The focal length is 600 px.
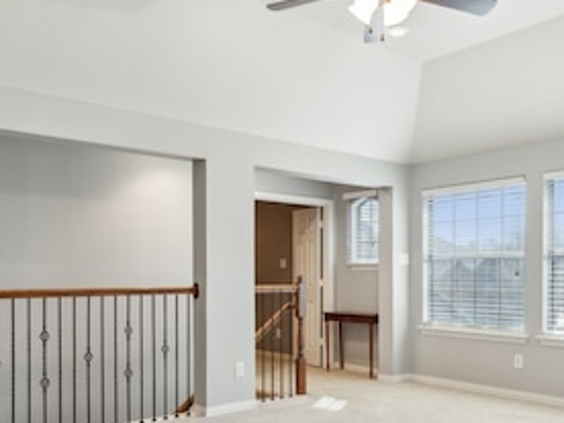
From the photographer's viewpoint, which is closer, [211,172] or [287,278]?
[211,172]

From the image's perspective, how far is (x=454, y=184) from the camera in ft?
20.5

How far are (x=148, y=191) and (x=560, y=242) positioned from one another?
416 centimetres

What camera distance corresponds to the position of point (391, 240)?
259 inches

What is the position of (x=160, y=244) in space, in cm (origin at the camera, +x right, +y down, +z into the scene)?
(-128, 38, 652)

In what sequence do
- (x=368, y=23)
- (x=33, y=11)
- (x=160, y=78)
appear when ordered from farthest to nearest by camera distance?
(x=160, y=78) > (x=33, y=11) > (x=368, y=23)

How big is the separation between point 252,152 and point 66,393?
3.00 meters

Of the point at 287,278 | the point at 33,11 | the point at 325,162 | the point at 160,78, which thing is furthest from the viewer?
the point at 287,278

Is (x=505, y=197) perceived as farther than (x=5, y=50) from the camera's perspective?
Yes

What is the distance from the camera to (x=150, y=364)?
6.34 m

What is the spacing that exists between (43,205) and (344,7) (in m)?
3.38

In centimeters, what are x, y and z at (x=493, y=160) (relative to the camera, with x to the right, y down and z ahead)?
(212, -49, 590)

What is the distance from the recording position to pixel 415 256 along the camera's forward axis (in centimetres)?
659

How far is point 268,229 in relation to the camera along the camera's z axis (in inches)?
364

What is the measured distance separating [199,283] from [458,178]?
297 centimetres

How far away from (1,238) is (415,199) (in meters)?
4.18

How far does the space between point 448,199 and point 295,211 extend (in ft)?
9.19

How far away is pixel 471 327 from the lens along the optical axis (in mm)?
6001

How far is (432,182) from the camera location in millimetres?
6491

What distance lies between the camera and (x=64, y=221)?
19.6 ft

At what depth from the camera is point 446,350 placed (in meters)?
6.15

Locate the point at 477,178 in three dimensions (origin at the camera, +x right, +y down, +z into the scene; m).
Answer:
(2.00, -0.31, 6.02)

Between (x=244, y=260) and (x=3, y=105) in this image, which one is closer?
(x=3, y=105)
